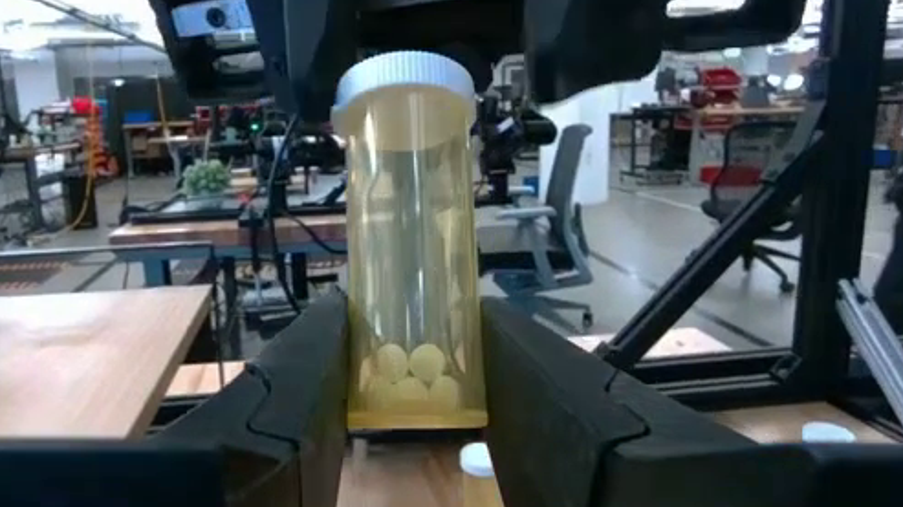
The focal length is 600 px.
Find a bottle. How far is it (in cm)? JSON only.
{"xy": [405, 108], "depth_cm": 11.7}
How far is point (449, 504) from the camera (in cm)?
40.0
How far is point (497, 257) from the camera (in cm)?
258.3
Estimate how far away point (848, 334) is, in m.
0.49
